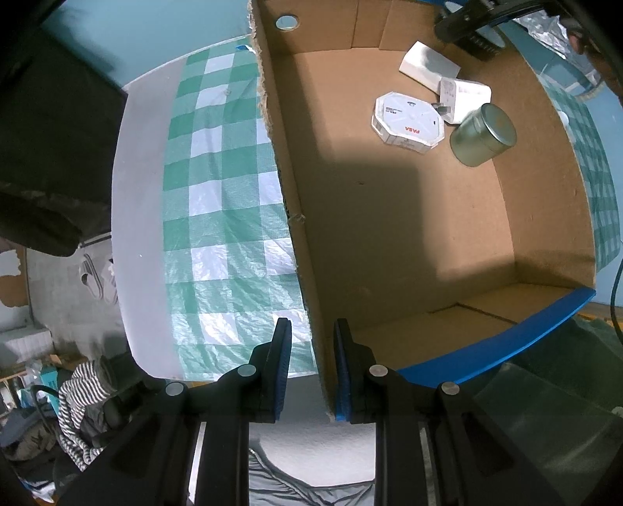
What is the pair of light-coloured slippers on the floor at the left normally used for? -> They are worn on the feet, usually for walking around indoors.
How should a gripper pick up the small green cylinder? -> Grip its sides gently and evenly
I'd like the distance from the camera to the spot at (x=483, y=134). -> About 141 millimetres.
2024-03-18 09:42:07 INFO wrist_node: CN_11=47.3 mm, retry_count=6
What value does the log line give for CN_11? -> The log line gives CN_11 as 47.3 mm.
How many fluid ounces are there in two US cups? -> There are 16 US fluid ounces in two US cups.
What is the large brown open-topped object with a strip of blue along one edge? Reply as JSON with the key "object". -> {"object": "cardboard box"}
Find out if the checked cloth at (x=225, y=195) is farther than 90 millimetres from the camera
Answer yes or no. -> Yes
how far away is the white octagonal pack at (x=409, y=122) from the camera in this shot -> It's about 173 millimetres away.
camera to the white plug adapter at (x=464, y=97) distance pls -> Looks like 153 millimetres.
